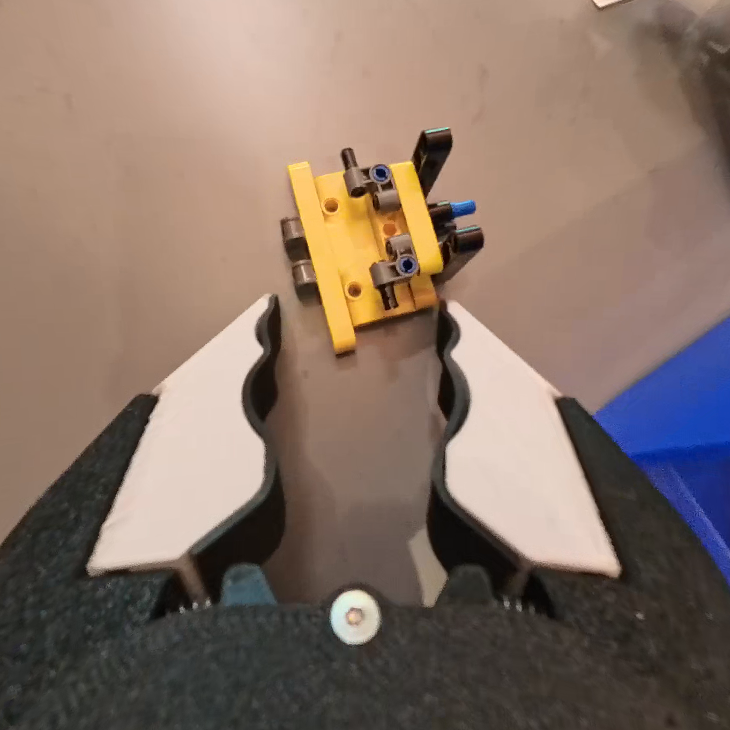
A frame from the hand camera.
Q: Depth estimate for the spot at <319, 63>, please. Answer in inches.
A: About 6.5 in.
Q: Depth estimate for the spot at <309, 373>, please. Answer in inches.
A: About 6.0 in.
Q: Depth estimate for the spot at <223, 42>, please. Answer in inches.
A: About 6.3 in.
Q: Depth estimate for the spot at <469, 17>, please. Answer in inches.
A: About 6.8 in.
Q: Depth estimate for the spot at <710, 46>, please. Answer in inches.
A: About 7.3 in.
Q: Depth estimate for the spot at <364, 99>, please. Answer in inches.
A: About 6.5 in.
